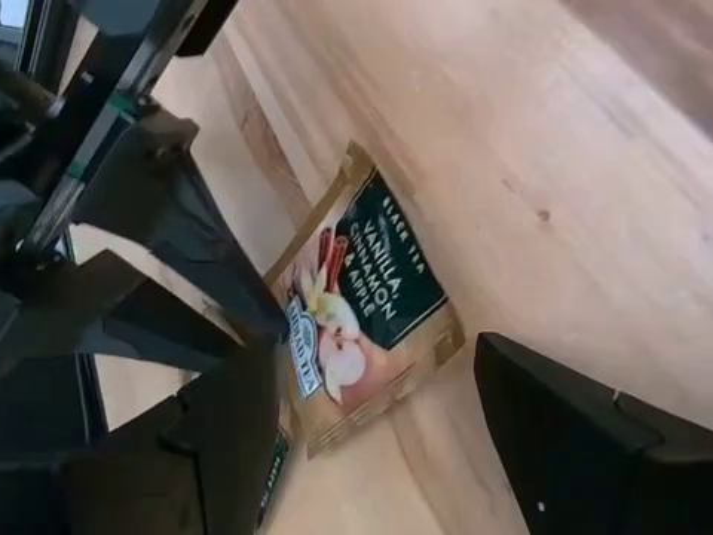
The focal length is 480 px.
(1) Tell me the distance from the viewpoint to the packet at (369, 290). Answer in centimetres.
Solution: ~12.8cm
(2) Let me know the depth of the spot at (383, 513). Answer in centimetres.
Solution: ~12.5cm
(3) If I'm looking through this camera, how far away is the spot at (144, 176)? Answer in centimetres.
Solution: ~13.5cm
